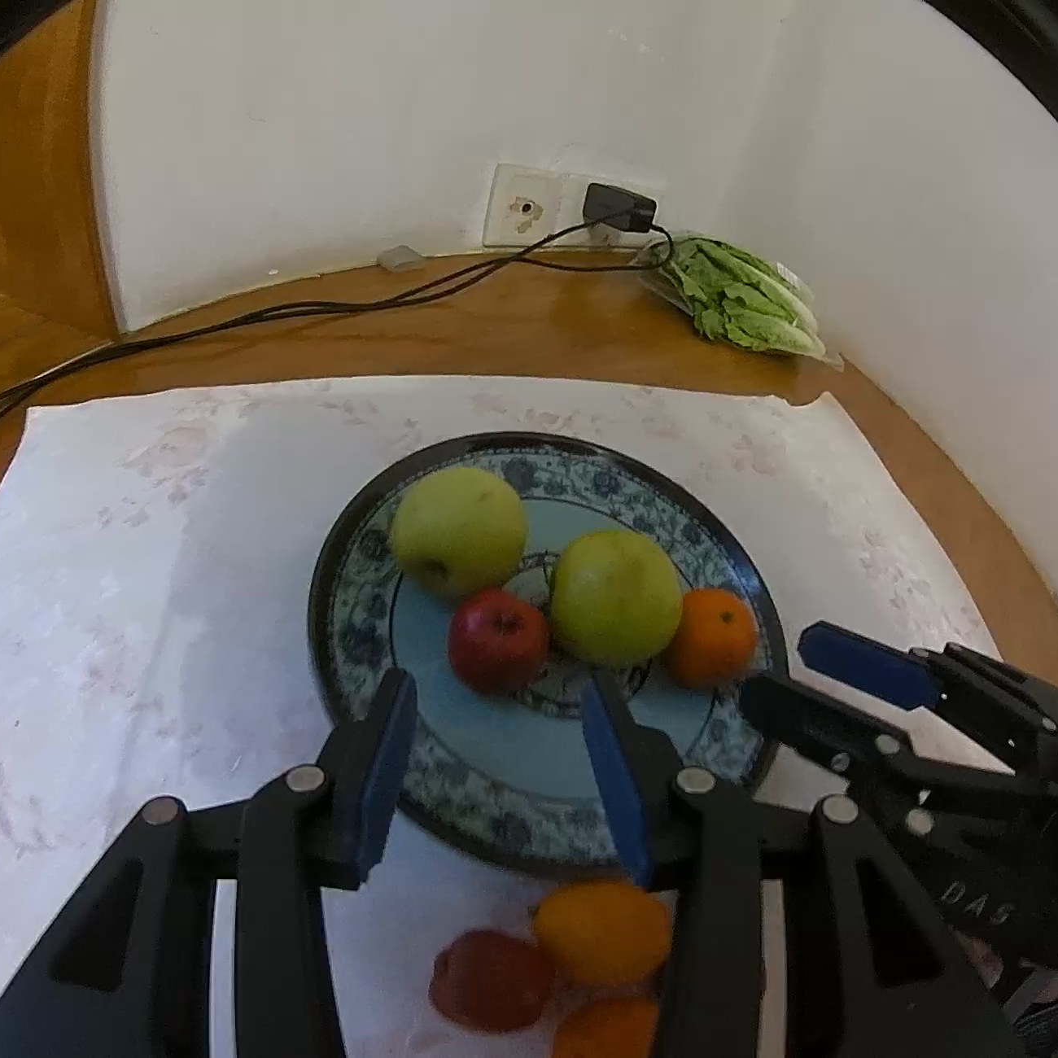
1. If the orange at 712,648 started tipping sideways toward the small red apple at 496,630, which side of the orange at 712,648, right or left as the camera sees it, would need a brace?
left
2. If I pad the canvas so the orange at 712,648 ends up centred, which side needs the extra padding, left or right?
right
